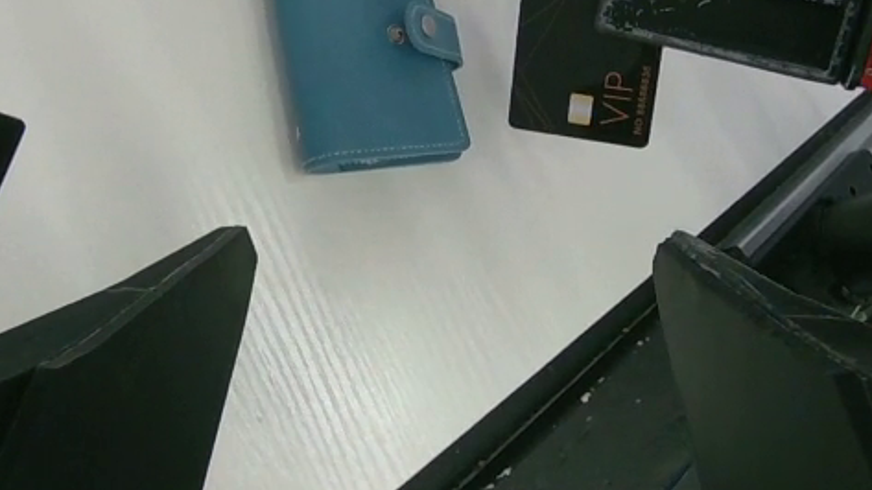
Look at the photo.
Question: How far left or right of the fingertips is the card holder at (371, 50)? Measure in millimeters.
Answer: Left 32 millimetres

Question: Along the approach axis, how far is the card holder at (371, 50) ahead of the jaws? Measure in millimeters.
Answer: 140 millimetres

Question: Is the black VIP card at (585, 83) still farther away than 50 millimetres along the line the tool tip is pointing? Reply YES or NO.
Answer: YES

Question: The gripper needs to line up with the black VIP card at (585, 83); what side-to-side move does that take? Measure in millimeters.
Answer: Right 50 millimetres

